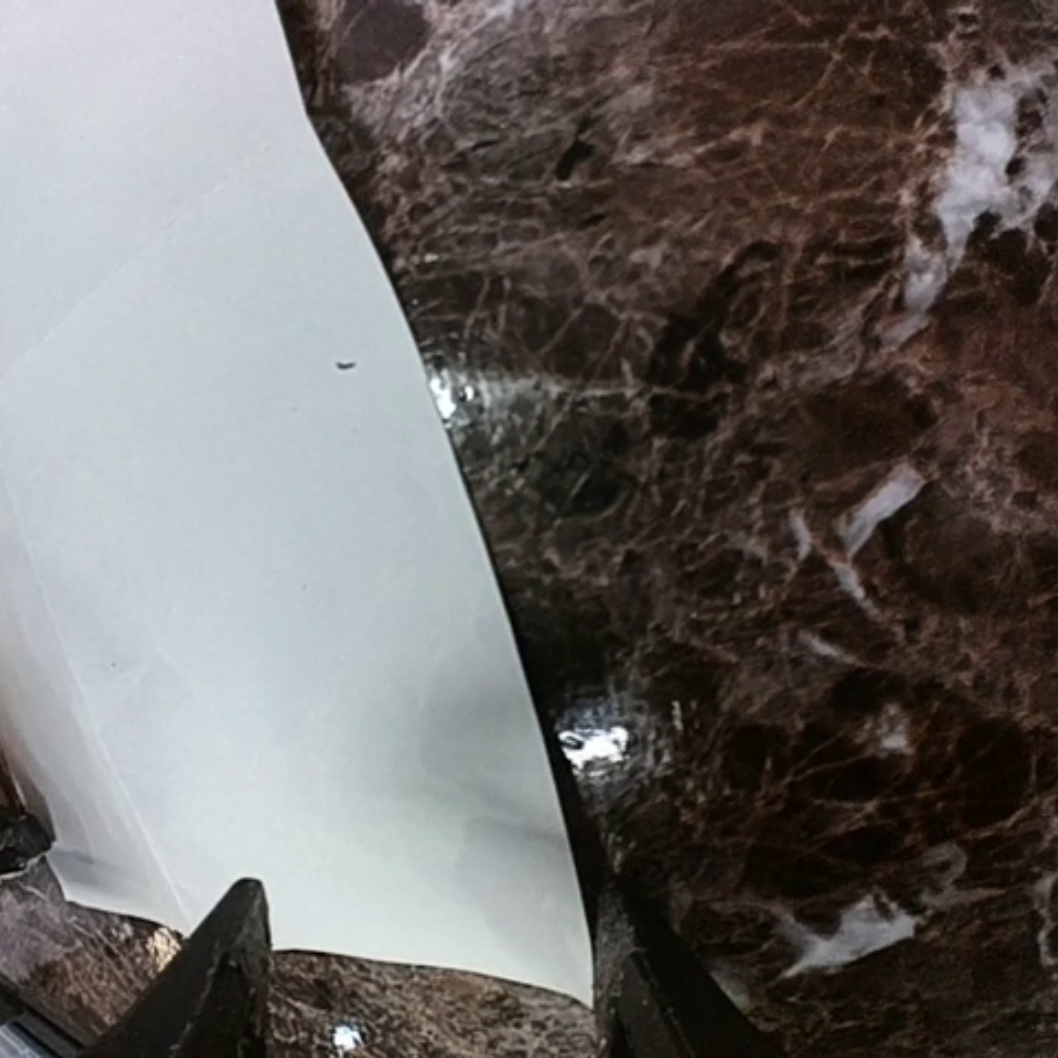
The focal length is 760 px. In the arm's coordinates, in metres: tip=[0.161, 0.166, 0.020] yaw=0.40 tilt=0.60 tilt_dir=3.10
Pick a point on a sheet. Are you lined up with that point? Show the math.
Sheet: at (188, 501)
Going straight down, the gripper lands at: (482, 863)
Error right in the picture ≈ -0.057 m
Error up in the picture ≈ 0.049 m
Picture right, in the arm's axes = (cos(yaw), sin(yaw)) = (cos(0.40), sin(0.40)) = (0.921, 0.389)
Picture up, in the arm's axes = (-sin(yaw), cos(yaw)) = (-0.389, 0.921)
Move = error right * picture right + error up * picture up = -0.057 * (0.921, 0.389) + 0.049 * (-0.389, 0.921) = (-0.072, 0.023) m
New position = tip + move = (0.161, 0.166) + (-0.072, 0.023) = (0.089, 0.189) m
Distance to move = sqrt((-0.072)^2 + 0.023^2) = 0.076 m
Lined up (within 0.02 m)? 0.076 >= 0.02, so no
